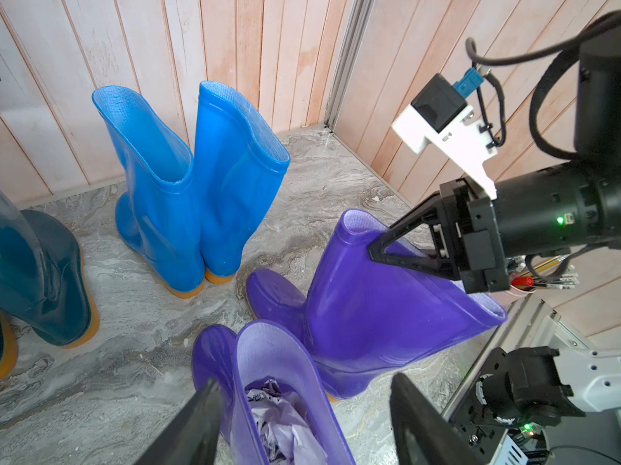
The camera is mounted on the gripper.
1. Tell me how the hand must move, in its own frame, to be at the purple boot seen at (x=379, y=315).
Right by 7.7 centimeters, down by 10.5 centimeters, forward by 14.8 centimeters.
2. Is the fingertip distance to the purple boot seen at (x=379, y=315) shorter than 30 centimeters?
Yes.
